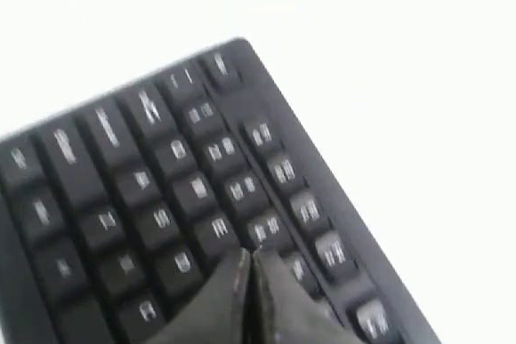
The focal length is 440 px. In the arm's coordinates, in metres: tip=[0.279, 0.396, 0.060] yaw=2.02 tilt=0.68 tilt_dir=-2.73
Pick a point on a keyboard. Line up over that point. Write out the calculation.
Keyboard: at (109, 206)
Spot straight below the gripper: (239, 311)
Offset right in the picture ≈ -0.054 m
Offset up in the picture ≈ 0.038 m
Picture right, in the arm's axes = (cos(yaw), sin(yaw)) = (cos(2.02), sin(2.02)) = (-0.434, 0.901)
Picture up, in the arm's axes = (-sin(yaw), cos(yaw)) = (-0.901, -0.434)
Move = offset right * picture right + offset up * picture up = -0.054 * (-0.434, 0.901) + 0.038 * (-0.901, -0.434) = (-0.011, -0.065) m
Target = tip + move = (0.279, 0.396) + (-0.011, -0.065) = (0.268, 0.331) m
Distance to move = sqrt((-0.011)^2 + (-0.065)^2) = 0.066 m
Lined up already (within 0.02 m)? 0.066 >= 0.02, so no
